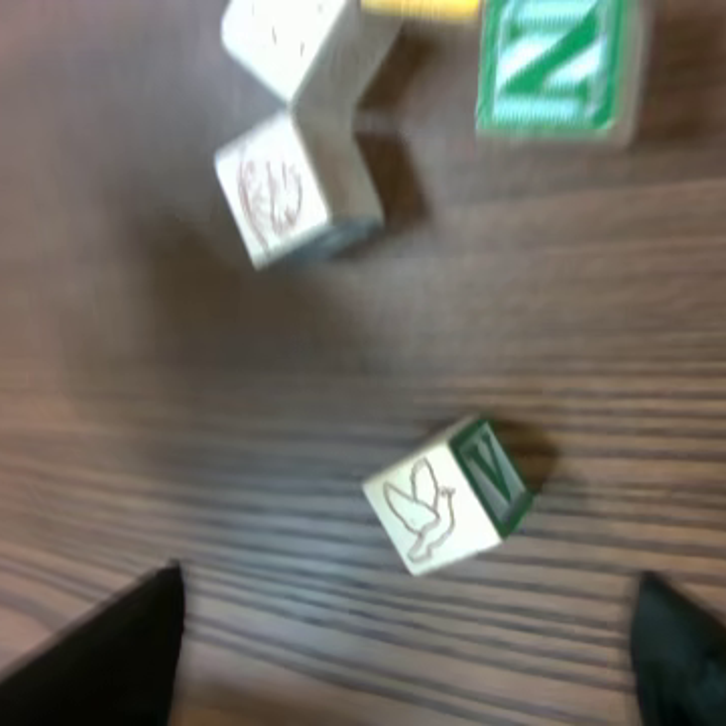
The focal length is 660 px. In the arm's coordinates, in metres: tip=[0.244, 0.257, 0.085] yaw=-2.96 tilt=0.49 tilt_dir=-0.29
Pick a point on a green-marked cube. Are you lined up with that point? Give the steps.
Green-marked cube: at (563, 47)
Spot straight below the gripper: (558, 422)
Error right in the image ≈ 0.004 m
Error up in the image ≈ 0.089 m
Image right, in the arm's axes = (cos(yaw), sin(yaw)) = (cos(-2.96), sin(-2.96)) = (-0.984, -0.181)
Image up, in the arm's axes = (-sin(yaw), cos(yaw)) = (0.181, -0.984)
Move = error right · image right + error up · image up = 0.004 · (-0.984, -0.181) + 0.089 · (0.181, -0.984) = (0.012, -0.088) m
Target = tip + move = (0.244, 0.257) + (0.012, -0.088) = (0.256, 0.169) m
Distance to move = √(0.012² + (-0.088)²) = 0.089 m
Lined up (within 0.02 m)? 0.089 ≥ 0.02, so no
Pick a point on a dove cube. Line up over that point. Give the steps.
Dove cube: at (450, 497)
Spot straight below the gripper: (558, 422)
Error right in the image ≈ -0.019 m
Error up in the image ≈ -0.014 m
Image right, in the arm's axes = (cos(yaw), sin(yaw)) = (cos(-2.96), sin(-2.96)) = (-0.984, -0.181)
Image up, in the arm's axes = (-sin(yaw), cos(yaw)) = (0.181, -0.984)
Move = error right · image right + error up · image up = -0.019 · (-0.984, -0.181) + (-0.014) · (0.181, -0.984) = (0.016, 0.017) m
Target = tip + move = (0.244, 0.257) + (0.016, 0.017) = (0.260, 0.274) m
Distance to move = √(0.016² + 0.017²) = 0.023 m
Lined up already (within 0.02 m)? 0.023 ≥ 0.02, so no
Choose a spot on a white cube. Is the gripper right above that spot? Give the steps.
White cube: at (313, 47)
Spot straight below the gripper: (558, 422)
Error right in the image ≈ -0.056 m
Error up in the image ≈ 0.095 m
Image right, in the arm's axes = (cos(yaw), sin(yaw)) = (cos(-2.96), sin(-2.96)) = (-0.984, -0.181)
Image up, in the arm's axes = (-sin(yaw), cos(yaw)) = (0.181, -0.984)
Move = error right · image right + error up · image up = -0.056 · (-0.984, -0.181) + 0.095 · (0.181, -0.984) = (0.072, -0.083) m
Target = tip + move = (0.244, 0.257) + (0.072, -0.083) = (0.316, 0.174) m
Distance to move = √(0.072² + (-0.083)²) = 0.110 m
Lined up (within 0.02 m)? 0.110 ≥ 0.02, so no
